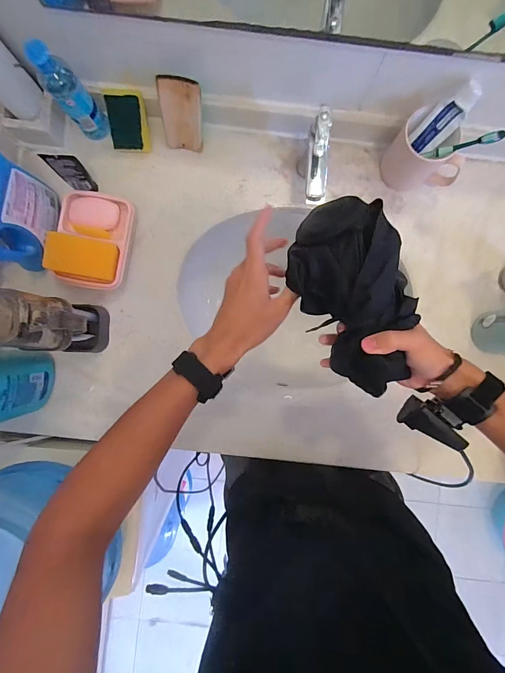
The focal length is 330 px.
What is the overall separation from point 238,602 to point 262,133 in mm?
687

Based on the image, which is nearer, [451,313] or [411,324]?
[411,324]

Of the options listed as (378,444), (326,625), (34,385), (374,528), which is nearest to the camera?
(326,625)

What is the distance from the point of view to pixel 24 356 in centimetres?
49.0

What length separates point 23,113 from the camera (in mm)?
516

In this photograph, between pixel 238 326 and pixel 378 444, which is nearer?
pixel 238 326

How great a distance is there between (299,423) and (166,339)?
0.937ft

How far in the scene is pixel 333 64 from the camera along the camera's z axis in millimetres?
570

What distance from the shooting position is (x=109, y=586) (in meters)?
0.490

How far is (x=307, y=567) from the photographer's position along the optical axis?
0.376 meters

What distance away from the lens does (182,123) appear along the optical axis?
0.535 m

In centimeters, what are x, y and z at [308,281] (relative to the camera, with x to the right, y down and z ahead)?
(6.0, -5.9, 35.1)

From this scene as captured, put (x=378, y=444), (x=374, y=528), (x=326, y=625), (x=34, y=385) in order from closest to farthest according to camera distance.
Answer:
(x=326, y=625) → (x=374, y=528) → (x=34, y=385) → (x=378, y=444)

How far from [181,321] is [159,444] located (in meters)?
0.303

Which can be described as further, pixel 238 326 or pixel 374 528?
pixel 374 528

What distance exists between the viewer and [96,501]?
0.877 ft

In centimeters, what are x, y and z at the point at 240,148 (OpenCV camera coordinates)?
(-2.1, -33.2, 58.5)

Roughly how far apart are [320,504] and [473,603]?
154.7 cm

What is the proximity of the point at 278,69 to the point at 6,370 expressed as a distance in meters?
0.655

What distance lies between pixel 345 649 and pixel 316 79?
794 millimetres

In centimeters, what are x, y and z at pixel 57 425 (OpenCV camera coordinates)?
(-34.9, 16.0, 59.2)

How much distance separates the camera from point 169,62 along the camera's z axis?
50.1 centimetres

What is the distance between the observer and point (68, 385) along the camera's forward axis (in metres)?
0.588
